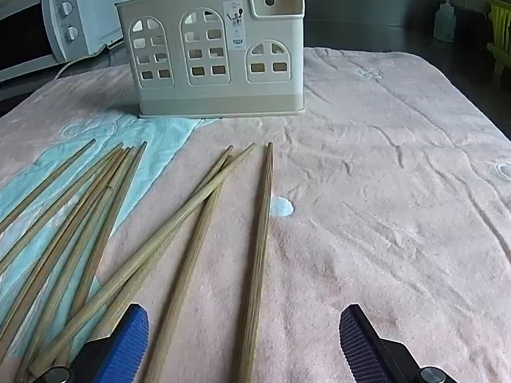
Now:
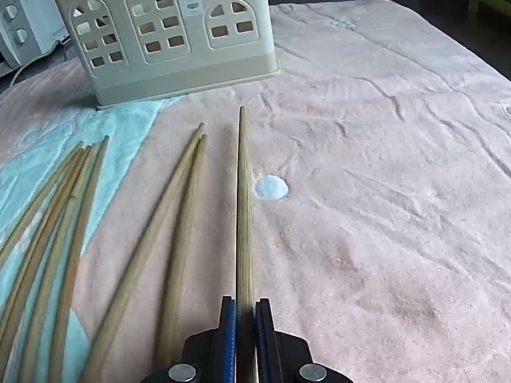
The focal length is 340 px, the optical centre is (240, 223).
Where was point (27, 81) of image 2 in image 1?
[72, 78]
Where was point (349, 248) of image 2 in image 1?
[334, 261]
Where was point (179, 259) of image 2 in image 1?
[194, 250]
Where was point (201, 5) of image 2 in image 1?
[245, 42]
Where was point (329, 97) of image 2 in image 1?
[343, 139]
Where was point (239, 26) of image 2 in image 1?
[275, 65]
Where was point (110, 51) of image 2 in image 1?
[159, 68]
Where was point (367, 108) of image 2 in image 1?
[373, 153]
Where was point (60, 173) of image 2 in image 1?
[100, 166]
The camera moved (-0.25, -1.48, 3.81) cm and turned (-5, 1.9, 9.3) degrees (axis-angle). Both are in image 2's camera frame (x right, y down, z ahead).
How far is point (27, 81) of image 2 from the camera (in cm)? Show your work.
In image 1: (72, 78)
Lens distortion: too large to triangulate
Depth by eye: about 53.0 cm
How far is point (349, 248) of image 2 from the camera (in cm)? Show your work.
In image 1: (334, 261)
Lens distortion: small
Corrected for the turn = (334, 261) rotated by (5, -1.9, -9.3) degrees = (324, 217)
Disparity in y = 217 - 248 = -31 px
Pixels from centre = 217 - 223 = -6 px
Depth = (focal length * move down - pixels from centre * move ahead) / disparity = (340 * (-1.48) - (-6) * 3.81) / (-31) = (-503.2 - (-22.86)) / (-31) = -480.34 / (-31) = 15.5 cm
